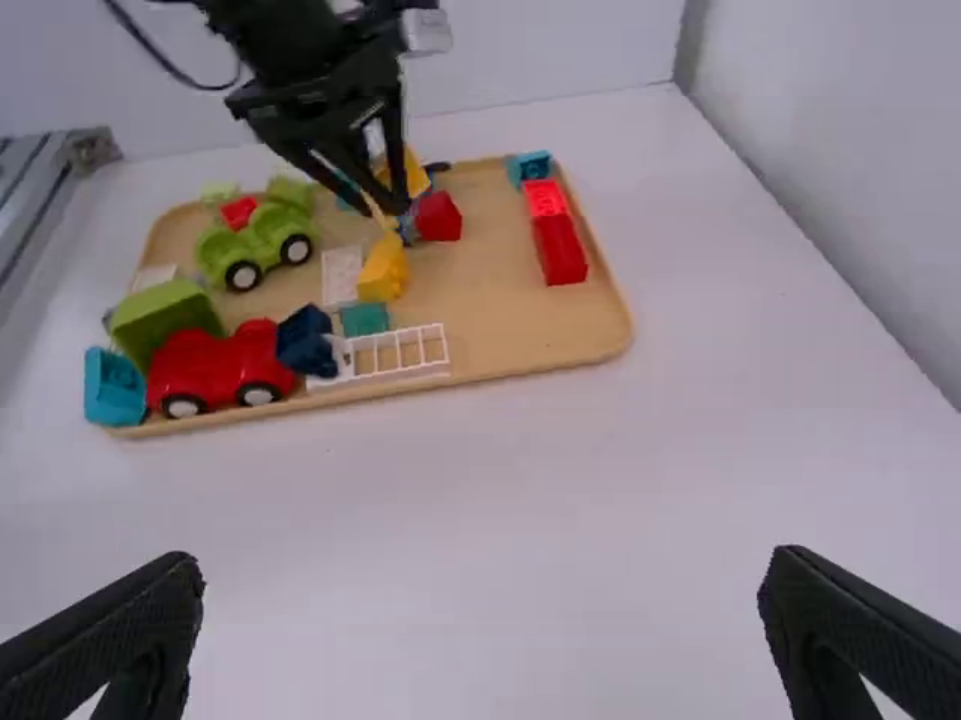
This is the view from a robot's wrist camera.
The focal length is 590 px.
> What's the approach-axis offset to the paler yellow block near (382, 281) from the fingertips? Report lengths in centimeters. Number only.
34.9
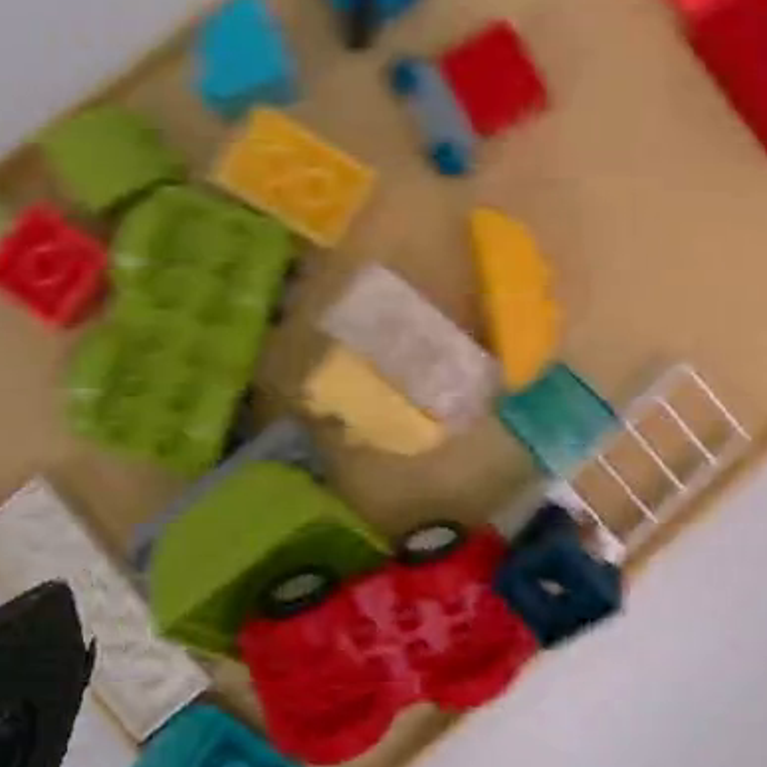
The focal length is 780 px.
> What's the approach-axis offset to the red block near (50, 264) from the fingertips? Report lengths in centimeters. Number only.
18.2
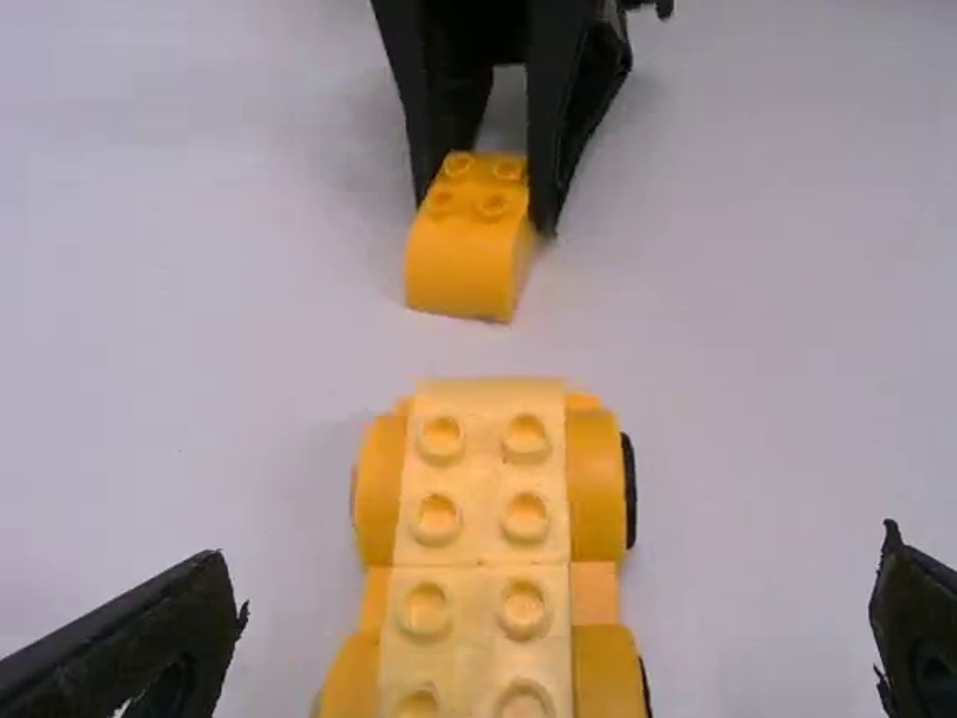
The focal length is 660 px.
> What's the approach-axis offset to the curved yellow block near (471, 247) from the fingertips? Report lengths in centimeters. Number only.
11.2
